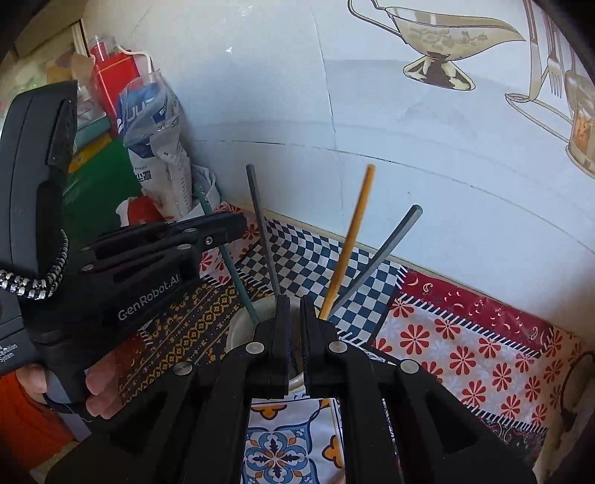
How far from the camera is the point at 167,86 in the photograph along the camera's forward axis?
0.949 ft

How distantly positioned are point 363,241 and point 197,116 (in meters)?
0.325

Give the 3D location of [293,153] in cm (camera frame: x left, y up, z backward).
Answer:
(-0.4, 11.0, -26.0)

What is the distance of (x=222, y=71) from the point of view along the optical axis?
0.217 m

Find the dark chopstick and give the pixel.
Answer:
(261,231)

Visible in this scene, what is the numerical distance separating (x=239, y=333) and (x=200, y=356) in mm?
130

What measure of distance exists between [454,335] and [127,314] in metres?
0.319

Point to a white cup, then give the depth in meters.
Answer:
[237, 327], 0.201 meters

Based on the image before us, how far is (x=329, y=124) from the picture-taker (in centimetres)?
20.3

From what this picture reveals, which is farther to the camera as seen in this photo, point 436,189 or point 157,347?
point 157,347

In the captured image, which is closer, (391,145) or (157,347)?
(391,145)

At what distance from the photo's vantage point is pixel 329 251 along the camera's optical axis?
12.95 inches

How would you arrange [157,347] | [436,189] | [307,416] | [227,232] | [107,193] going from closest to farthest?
1. [227,232]
2. [436,189]
3. [307,416]
4. [157,347]
5. [107,193]

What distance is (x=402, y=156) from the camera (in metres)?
0.179

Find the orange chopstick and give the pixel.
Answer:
(349, 242)

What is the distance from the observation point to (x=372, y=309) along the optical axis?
0.275 metres

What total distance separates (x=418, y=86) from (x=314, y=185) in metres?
0.176

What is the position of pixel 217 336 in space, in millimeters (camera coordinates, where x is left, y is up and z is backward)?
(103, -128, -294)

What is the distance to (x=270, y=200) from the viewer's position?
0.363 metres

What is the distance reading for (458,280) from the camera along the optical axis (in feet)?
0.727
